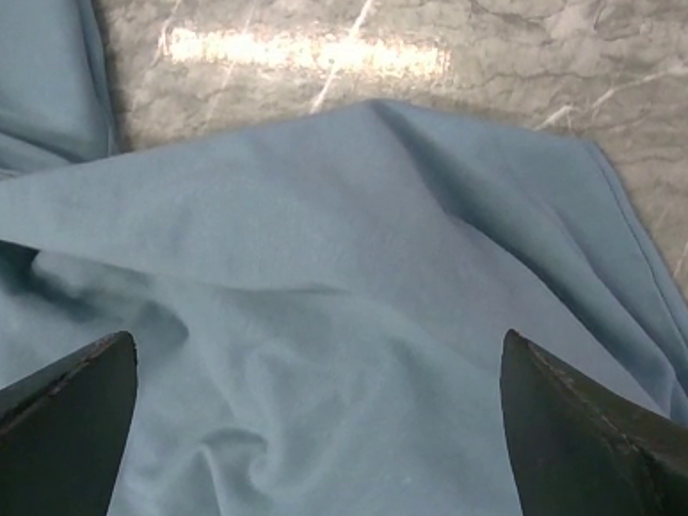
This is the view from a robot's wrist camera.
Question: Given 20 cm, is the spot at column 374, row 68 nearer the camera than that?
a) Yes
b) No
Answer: b

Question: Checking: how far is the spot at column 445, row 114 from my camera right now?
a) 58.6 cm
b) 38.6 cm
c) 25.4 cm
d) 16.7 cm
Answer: c

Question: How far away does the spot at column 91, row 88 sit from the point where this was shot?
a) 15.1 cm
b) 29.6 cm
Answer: b

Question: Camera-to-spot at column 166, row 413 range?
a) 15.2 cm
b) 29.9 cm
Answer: b

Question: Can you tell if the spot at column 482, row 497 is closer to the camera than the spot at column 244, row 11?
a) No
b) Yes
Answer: b

